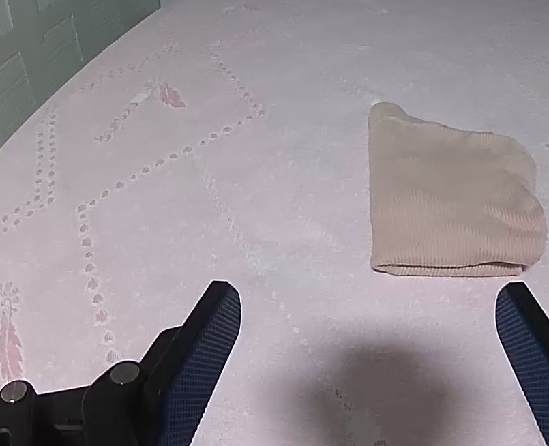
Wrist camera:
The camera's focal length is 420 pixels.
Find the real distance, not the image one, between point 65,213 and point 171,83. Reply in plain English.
The vector from point 65,213 to point 171,83 has a length of 37.3 cm.
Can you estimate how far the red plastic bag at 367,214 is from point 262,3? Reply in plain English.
I don't see a red plastic bag.
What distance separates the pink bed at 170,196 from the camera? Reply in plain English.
From the viewpoint of this photo, the pink bed at 170,196 is 56.4 cm away.
